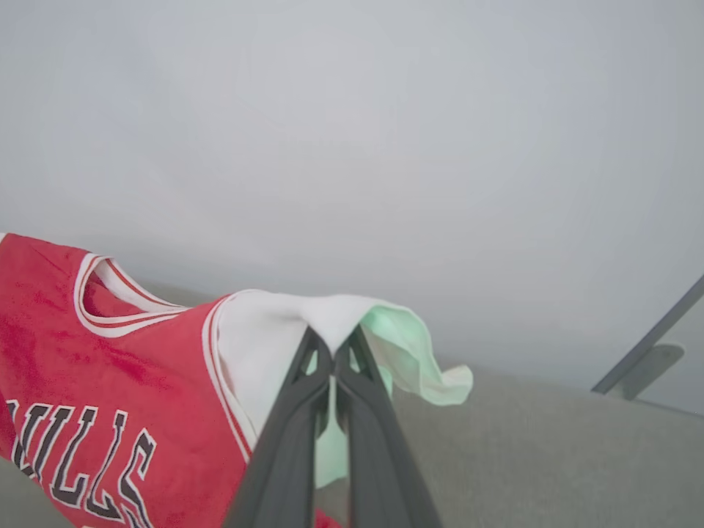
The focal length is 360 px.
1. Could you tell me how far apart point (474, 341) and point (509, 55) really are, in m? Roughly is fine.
Approximately 0.38m.
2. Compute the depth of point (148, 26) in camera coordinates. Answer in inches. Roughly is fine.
Approximately 14in.
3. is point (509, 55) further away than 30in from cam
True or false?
False.
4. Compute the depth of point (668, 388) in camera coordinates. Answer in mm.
Approximately 564mm.
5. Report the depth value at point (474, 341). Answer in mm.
Approximately 551mm.
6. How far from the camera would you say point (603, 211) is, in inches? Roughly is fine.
Approximately 15in.
